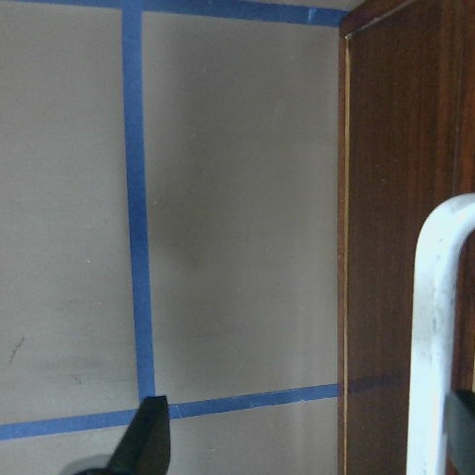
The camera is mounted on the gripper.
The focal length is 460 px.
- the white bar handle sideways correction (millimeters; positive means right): 44
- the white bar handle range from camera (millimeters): 138
